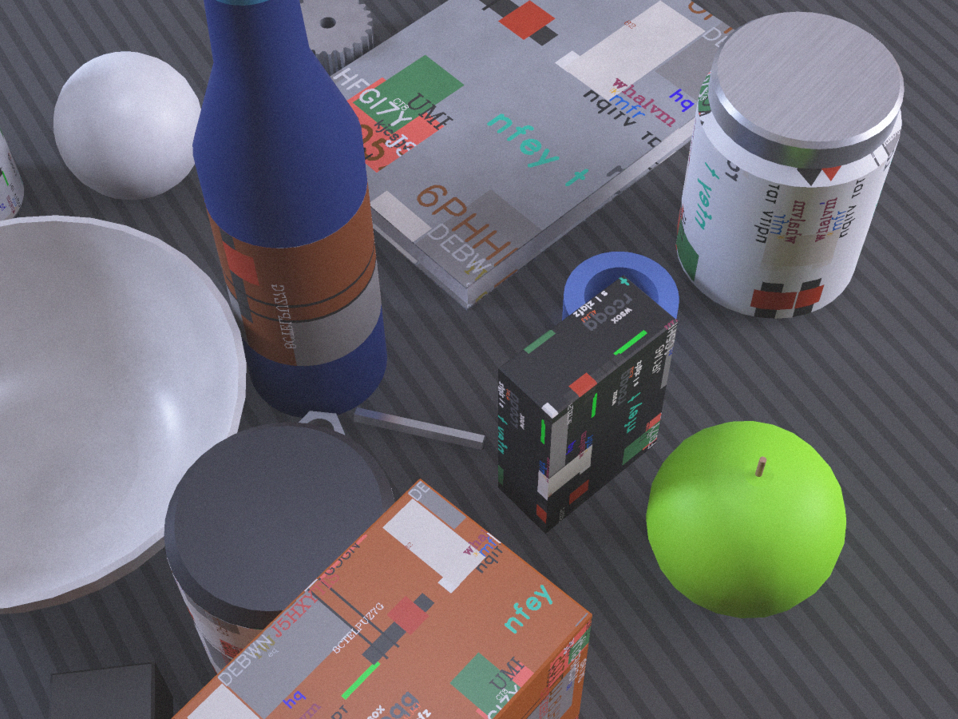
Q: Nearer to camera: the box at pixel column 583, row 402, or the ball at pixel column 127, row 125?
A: The box.
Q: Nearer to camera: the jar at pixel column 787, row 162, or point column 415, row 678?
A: Point column 415, row 678.
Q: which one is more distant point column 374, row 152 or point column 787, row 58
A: Point column 374, row 152.
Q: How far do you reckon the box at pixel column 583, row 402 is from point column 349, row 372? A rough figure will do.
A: 5 inches.
